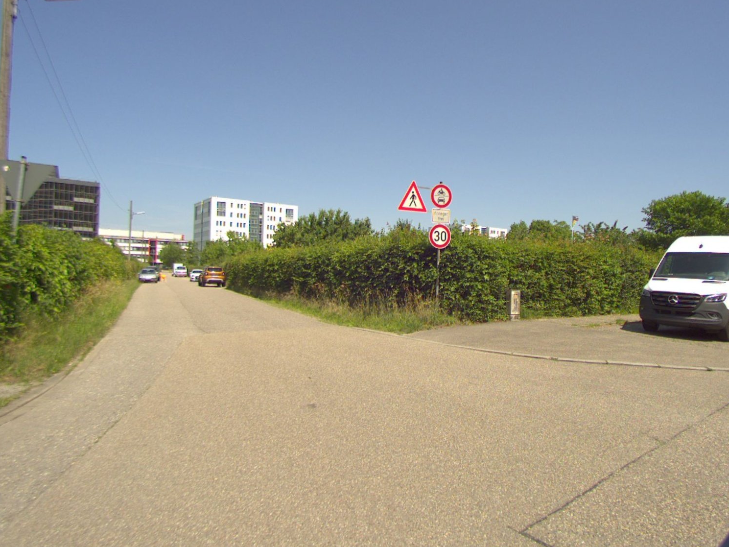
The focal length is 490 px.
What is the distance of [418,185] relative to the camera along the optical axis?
1199 cm

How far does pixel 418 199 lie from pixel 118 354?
7.31 m

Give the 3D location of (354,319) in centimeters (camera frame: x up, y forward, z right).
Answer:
(-121, 1331, -27)

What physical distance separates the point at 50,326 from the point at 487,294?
9589 millimetres

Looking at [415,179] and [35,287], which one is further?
[415,179]

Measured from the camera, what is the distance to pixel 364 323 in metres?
12.7

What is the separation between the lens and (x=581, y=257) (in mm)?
15509

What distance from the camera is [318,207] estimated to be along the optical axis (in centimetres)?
2902

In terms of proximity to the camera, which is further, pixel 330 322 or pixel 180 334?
pixel 330 322

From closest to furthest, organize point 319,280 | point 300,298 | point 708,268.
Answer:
1. point 708,268
2. point 319,280
3. point 300,298

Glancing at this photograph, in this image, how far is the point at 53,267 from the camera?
10.0 m

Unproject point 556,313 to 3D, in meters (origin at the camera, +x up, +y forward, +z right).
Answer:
(-1.16, 14.61, 5.83)

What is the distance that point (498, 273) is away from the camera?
1315cm

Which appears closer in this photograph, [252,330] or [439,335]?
[439,335]

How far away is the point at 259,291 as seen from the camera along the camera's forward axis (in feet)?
84.6

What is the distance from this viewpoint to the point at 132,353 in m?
8.08

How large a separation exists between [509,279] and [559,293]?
263 centimetres

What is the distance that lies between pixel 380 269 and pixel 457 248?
229 cm

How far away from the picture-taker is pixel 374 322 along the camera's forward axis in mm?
12299

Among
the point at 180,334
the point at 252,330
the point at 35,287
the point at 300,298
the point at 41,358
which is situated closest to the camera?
the point at 41,358

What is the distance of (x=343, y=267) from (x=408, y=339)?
6.49 meters

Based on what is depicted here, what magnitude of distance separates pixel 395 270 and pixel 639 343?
5921 millimetres

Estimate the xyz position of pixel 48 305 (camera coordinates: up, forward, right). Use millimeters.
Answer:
(-587, 9422, -6018)
